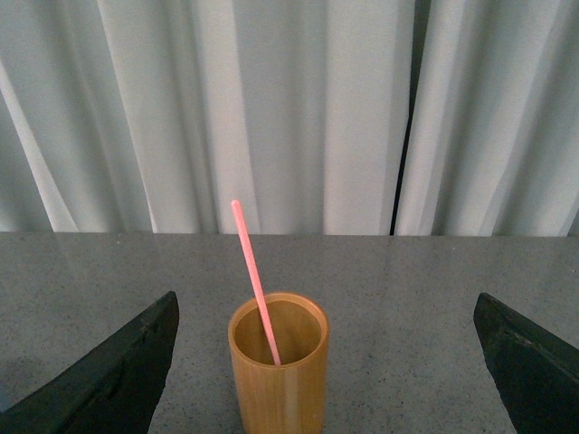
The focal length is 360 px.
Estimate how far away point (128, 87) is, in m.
0.518
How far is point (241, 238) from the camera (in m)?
0.311
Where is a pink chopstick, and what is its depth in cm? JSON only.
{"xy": [238, 212], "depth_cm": 30.7}
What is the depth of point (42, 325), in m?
0.468
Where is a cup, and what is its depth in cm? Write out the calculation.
Position in the image: (282, 398)
Endpoints: (232, 363), (326, 363)
Span in the image = 326 - 232 = 94 px
Actual span ~ 7.2 cm
Distance from the camera = focal length * actual span / span in the image = 360 * 7.2 / 94 = 27.6 cm
